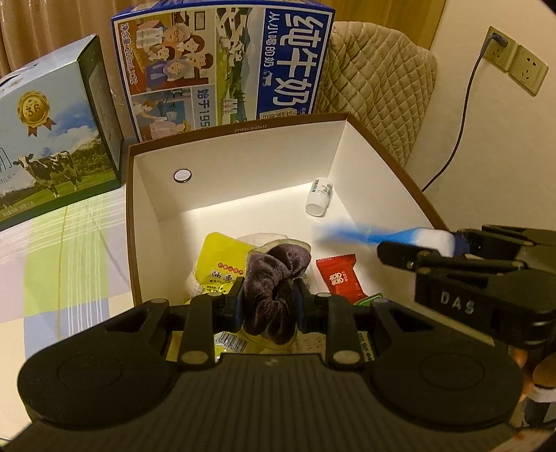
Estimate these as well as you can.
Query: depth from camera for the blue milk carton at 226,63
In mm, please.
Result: 287 mm.
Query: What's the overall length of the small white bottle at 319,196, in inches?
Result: Best guess, 2.1 in.
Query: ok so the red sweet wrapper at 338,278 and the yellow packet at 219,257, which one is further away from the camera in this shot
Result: The red sweet wrapper, by depth.
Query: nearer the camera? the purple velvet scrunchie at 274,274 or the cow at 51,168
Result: Looks like the purple velvet scrunchie.
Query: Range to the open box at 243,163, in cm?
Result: 28.5 cm.
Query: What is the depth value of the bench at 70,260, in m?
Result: It's about 0.256 m away.
